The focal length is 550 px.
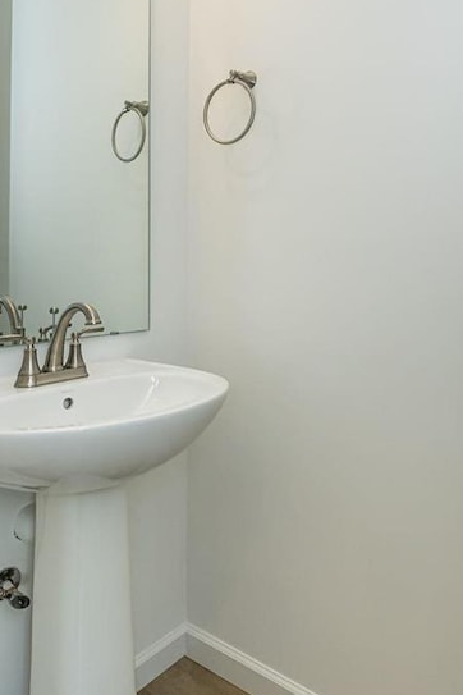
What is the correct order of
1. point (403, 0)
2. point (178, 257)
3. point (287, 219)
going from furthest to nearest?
point (178, 257)
point (287, 219)
point (403, 0)

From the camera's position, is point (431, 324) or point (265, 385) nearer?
point (431, 324)

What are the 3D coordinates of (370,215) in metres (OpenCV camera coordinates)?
(0.32, -0.31, 1.24)

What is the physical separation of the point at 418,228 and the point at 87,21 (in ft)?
3.18

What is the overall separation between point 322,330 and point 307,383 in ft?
0.47

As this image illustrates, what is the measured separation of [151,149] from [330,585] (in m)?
1.25

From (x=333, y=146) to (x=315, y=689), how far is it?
1370mm

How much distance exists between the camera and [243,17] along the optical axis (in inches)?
56.8

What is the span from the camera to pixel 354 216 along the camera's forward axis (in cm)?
127

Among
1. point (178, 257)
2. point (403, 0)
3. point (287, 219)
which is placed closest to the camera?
point (403, 0)

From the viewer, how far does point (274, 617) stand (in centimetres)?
154

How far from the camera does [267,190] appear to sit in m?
1.43

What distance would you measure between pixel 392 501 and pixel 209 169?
1019mm

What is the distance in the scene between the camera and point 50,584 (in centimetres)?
116

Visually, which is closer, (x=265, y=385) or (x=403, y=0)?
(x=403, y=0)

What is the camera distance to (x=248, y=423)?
1.54 metres

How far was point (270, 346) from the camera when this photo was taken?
147 cm

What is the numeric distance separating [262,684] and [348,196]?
1.32m

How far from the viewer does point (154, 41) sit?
152 centimetres

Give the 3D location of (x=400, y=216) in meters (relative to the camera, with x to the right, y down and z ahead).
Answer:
(0.38, -0.29, 1.19)

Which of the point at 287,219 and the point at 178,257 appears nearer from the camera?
the point at 287,219

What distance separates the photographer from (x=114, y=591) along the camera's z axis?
3.86 feet

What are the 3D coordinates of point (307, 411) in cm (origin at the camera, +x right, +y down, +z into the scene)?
(20, 16, 141)
